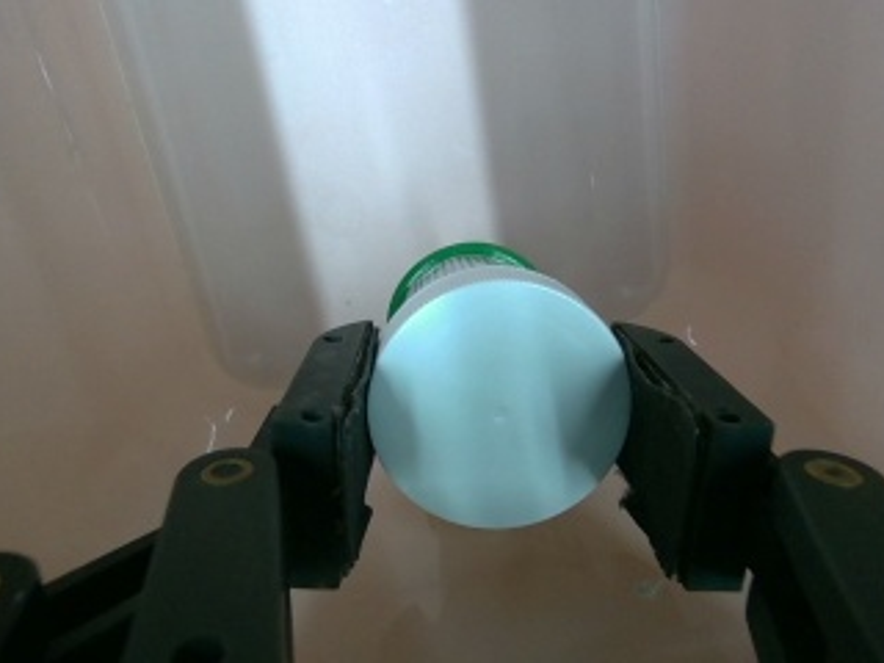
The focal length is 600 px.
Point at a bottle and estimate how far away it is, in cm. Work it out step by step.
Pixel: (495, 401)
Endpoints: (376, 360), (628, 421)
Span in the image = √((628 − 376)² + (421 − 360)²) = 259 px
Physical span ≈ 3.5 cm
Distance from the camera = focal length × physical span / span in the image = 600 × 3.5 / 259 = 8.1 cm
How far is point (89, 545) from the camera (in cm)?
20.0
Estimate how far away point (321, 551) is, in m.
0.075
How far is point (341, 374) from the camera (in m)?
0.082
